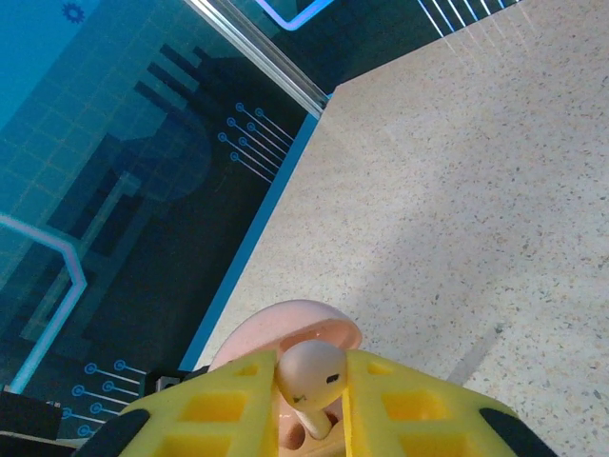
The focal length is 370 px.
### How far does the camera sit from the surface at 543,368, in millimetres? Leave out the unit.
252

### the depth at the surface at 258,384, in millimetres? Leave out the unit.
73

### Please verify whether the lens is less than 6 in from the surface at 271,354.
Yes

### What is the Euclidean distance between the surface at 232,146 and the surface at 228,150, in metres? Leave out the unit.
0.013

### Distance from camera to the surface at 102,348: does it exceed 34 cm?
Yes

